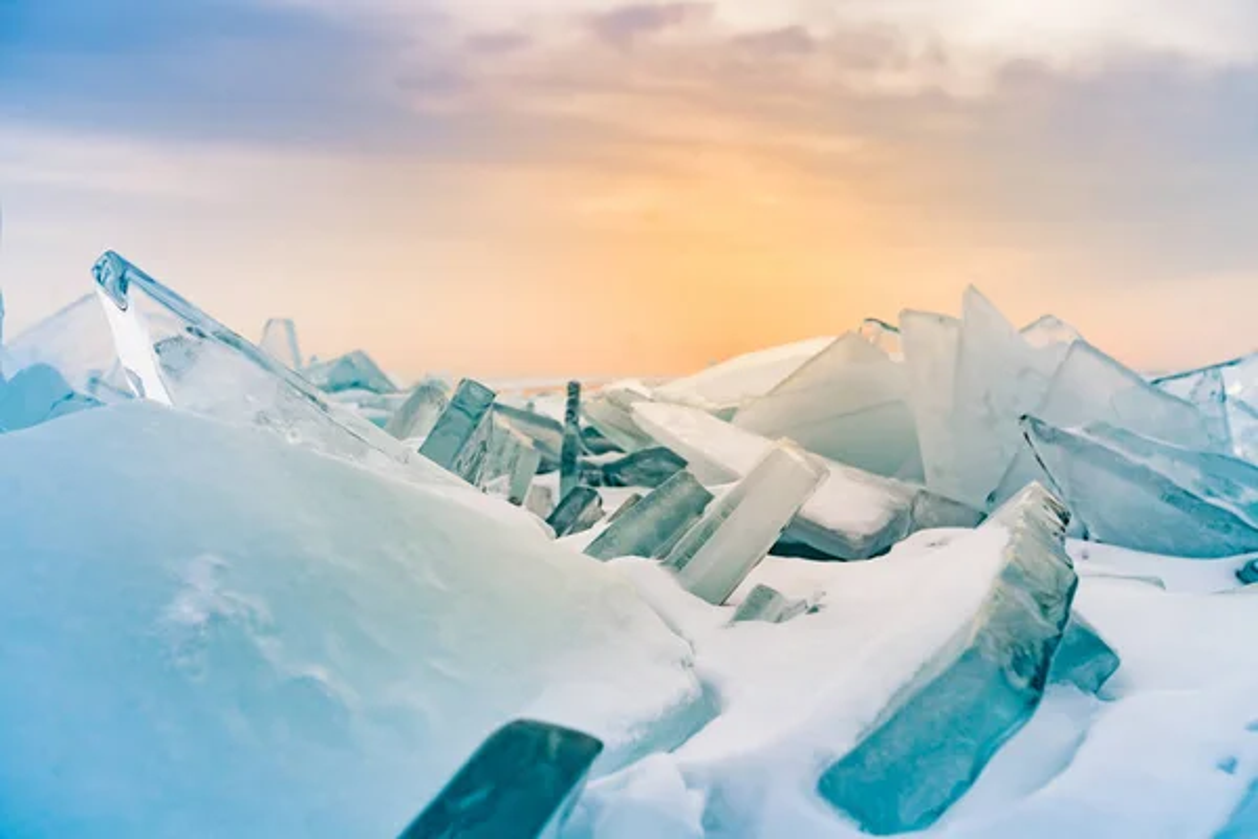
**Question:** Let me know the depth of the transparent ice shard at <227, 374>.
**Answer:** 3.69 meters

